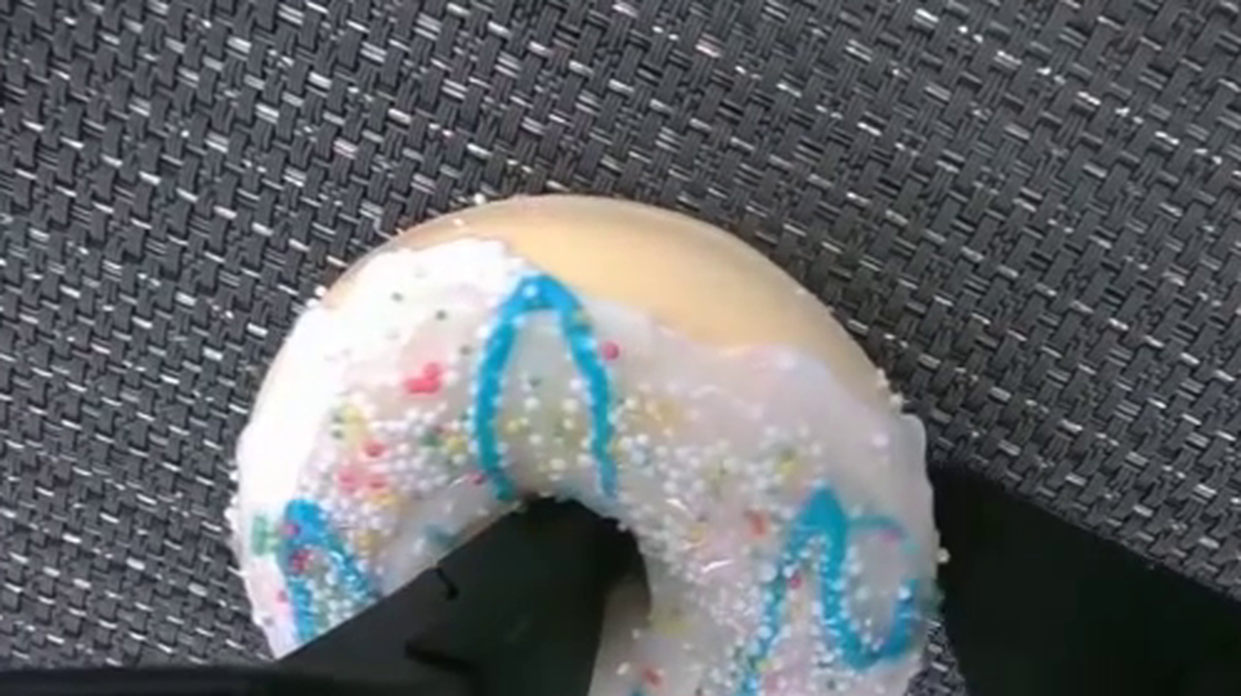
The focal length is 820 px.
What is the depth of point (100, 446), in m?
0.121
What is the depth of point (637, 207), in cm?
9.4
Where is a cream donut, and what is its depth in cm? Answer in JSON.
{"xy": [565, 376], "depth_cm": 8.2}
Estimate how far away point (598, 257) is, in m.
0.085
